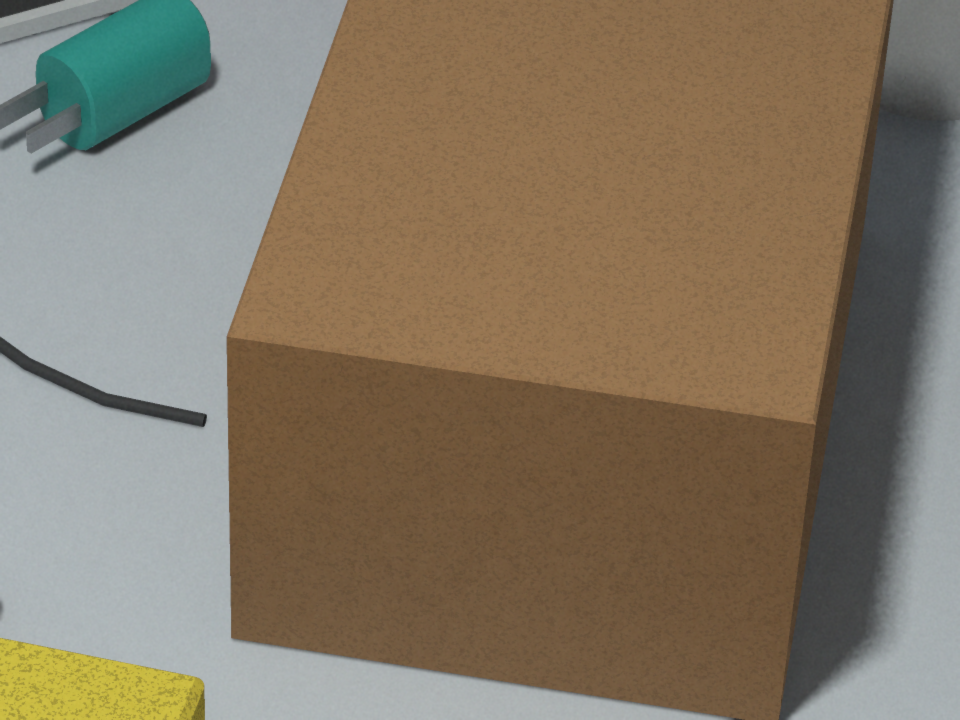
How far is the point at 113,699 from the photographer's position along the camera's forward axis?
78.5 centimetres

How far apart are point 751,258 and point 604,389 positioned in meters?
0.05

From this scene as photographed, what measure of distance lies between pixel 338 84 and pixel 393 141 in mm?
24

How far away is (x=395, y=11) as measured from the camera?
862 mm

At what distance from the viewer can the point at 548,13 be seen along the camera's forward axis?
0.86 meters

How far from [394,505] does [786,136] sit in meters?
0.12

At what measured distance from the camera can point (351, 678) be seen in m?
0.83

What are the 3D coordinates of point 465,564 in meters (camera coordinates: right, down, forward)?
(-0.003, 0.044, 0.808)

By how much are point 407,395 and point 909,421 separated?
0.17 m

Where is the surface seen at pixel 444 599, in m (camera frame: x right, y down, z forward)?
(-0.008, 0.052, 0.816)

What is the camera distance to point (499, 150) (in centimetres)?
82.5

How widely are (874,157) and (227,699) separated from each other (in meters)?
0.25

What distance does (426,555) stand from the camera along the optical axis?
0.81m

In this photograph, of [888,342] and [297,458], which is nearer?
[297,458]

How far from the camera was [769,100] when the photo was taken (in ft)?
2.76

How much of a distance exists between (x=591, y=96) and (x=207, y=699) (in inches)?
6.24

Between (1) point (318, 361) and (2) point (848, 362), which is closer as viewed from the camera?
(1) point (318, 361)

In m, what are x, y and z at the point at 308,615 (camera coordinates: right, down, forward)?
(-0.038, 0.056, 0.827)

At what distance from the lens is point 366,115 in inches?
32.77

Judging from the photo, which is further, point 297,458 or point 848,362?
point 848,362

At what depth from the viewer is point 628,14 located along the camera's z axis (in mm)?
864
